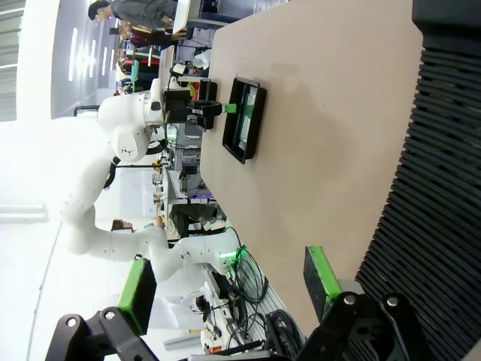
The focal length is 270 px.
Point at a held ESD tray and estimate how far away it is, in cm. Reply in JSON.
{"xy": [258, 114], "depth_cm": 59.3}
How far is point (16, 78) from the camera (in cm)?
275.8
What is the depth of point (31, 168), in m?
3.34
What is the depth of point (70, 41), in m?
3.48
